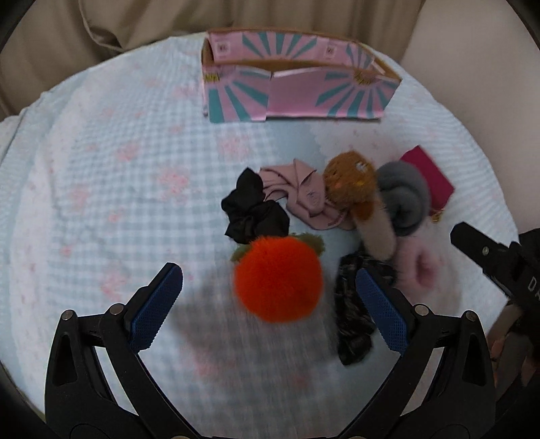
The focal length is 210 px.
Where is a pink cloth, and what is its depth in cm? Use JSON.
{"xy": [297, 182], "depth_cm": 21.7}
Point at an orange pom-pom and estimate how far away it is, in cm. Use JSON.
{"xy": [278, 278], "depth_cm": 14.4}
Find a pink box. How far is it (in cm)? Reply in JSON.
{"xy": [257, 75], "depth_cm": 22.2}
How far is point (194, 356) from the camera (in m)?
0.15
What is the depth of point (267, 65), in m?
0.21
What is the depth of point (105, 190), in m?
0.21
